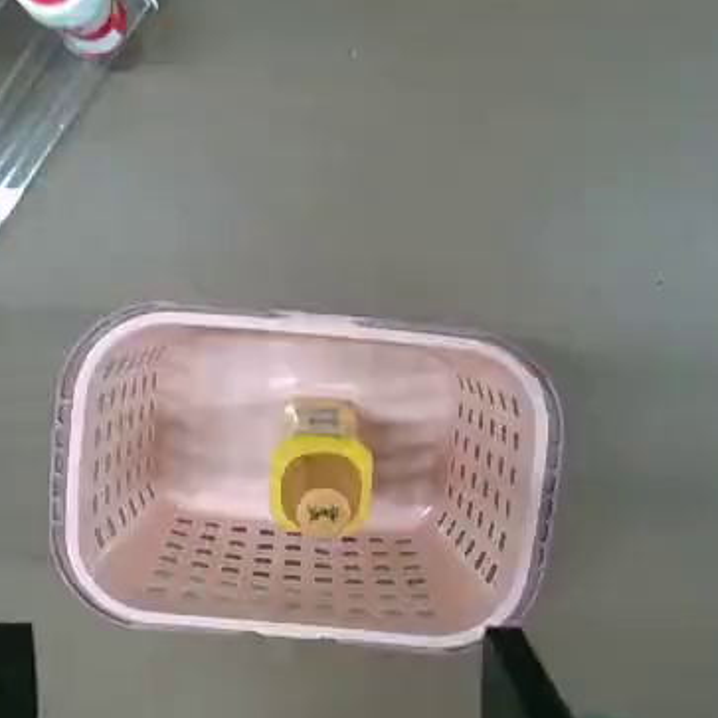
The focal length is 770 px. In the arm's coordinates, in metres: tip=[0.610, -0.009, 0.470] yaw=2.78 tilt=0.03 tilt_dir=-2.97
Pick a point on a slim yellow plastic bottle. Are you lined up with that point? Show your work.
Slim yellow plastic bottle: pixel (315, 481)
Where the gripper would land: (287, 388)
Offset right in the image ≈ 0.017 m
Offset up in the image ≈ -0.032 m
Image right, in the arm's axes = (cos(yaw), sin(yaw)) = (cos(2.78), sin(2.78)) = (-0.935, 0.354)
Image up, in the arm's axes = (-sin(yaw), cos(yaw)) = (-0.354, -0.935)
Move = offset right × image right + offset up × image up = 0.017 × (-0.935, 0.354) + (-0.032) × (-0.354, -0.935) = (-0.005, 0.036) m
New position = tip + move = (0.610, -0.009) + (-0.005, 0.036) = (0.605, 0.027) m
Length of the move = √((-0.005)² + 0.036²) = 0.036 m
Lined up (within 0.02 m)? 0.036 ≥ 0.02, so no
